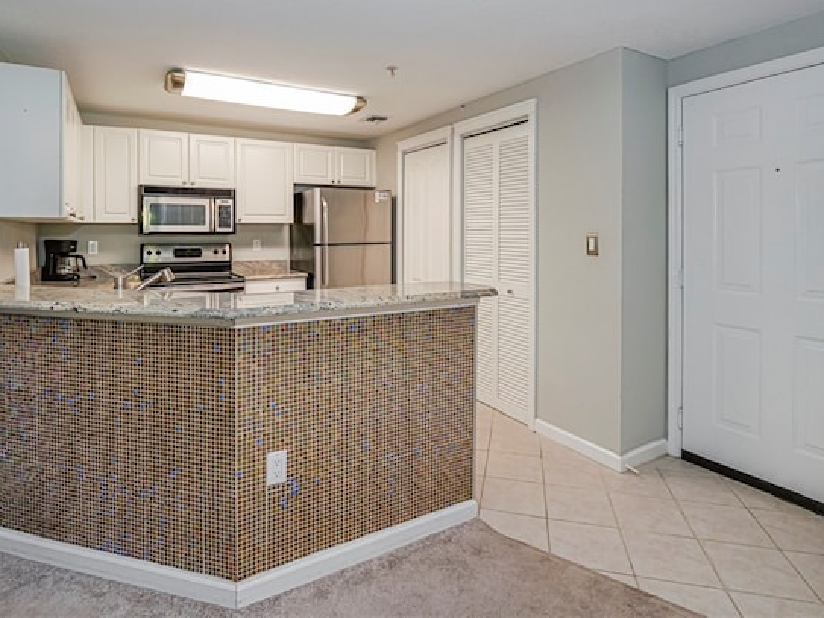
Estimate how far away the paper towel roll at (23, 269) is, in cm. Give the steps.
Edges: (21, 246), (23, 288)
True size ~ 18.7 cm
Size in pixels = sqrt((23 - 21)**2 + (288 - 246)**2) = 42 px
Focal length ~ 510 px
Distance = focal length * true size / size in pixels = 510 * 18.7 / 42 = 227.1 cm
